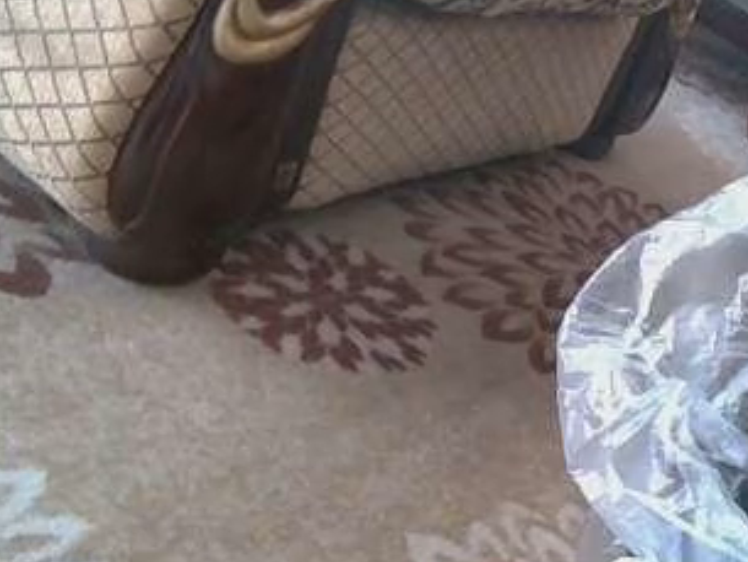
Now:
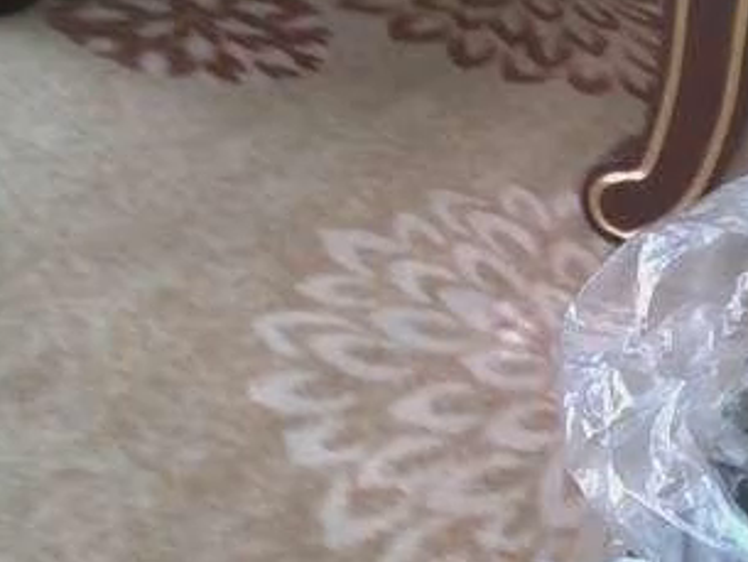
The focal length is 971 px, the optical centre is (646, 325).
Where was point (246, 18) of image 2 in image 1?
[368, 304]
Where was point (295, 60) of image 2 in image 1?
[403, 351]
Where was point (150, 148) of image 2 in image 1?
[281, 434]
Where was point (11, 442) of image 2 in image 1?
out of view
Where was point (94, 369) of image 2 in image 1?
out of view
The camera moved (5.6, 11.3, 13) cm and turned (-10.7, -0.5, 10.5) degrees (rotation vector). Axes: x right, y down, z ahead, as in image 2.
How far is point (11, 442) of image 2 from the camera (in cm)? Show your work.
Match in image 1: out of view, so can't triangulate
Depth ≈ 44.5 cm
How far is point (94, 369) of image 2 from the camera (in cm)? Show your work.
Match in image 1: out of view, so can't triangulate
Depth ≈ 49.1 cm
